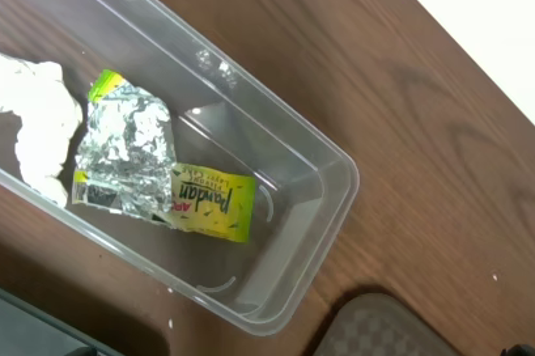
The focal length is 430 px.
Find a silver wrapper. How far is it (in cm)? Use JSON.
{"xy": [127, 148], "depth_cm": 29.7}
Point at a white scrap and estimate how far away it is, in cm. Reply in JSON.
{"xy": [16, 85], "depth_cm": 27.1}
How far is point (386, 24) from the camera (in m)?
0.454
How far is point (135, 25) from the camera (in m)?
0.269
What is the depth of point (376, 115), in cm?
42.8
